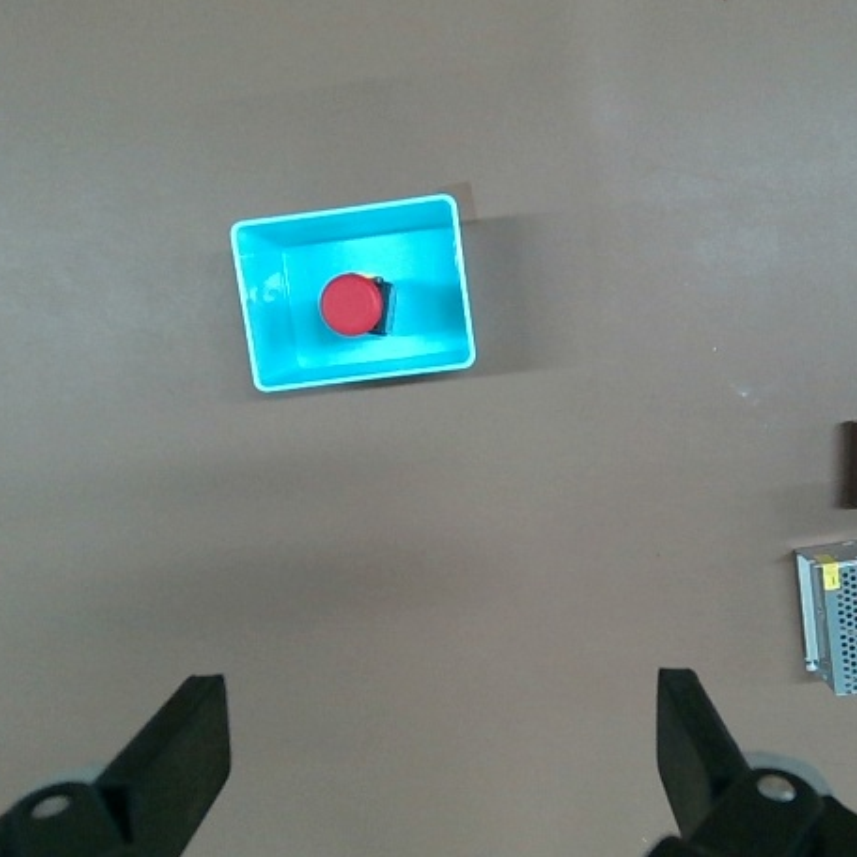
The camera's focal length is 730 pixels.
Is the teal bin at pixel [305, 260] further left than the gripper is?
Yes.
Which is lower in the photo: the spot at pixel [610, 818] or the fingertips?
The spot at pixel [610, 818].
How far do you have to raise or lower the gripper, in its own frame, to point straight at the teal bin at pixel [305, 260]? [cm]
14.1 centimeters up.
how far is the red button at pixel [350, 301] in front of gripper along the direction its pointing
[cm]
About 29.3 centimeters.
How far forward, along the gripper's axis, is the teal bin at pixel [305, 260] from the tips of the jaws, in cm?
About 37.3 centimeters.
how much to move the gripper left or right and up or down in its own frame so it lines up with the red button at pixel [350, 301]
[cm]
7.7 centimeters left, 10.6 centimeters up.
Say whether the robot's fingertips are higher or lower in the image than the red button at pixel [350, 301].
Lower.
